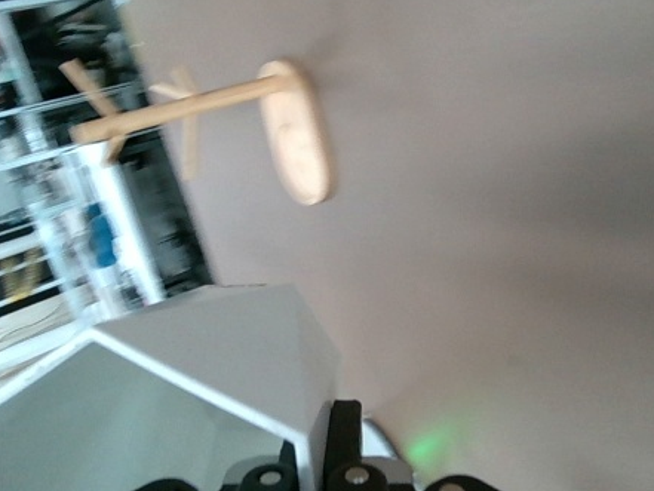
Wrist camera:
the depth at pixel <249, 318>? About 16.6 centimetres
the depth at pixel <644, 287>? About 44.6 centimetres
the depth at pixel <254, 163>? About 106.6 centimetres
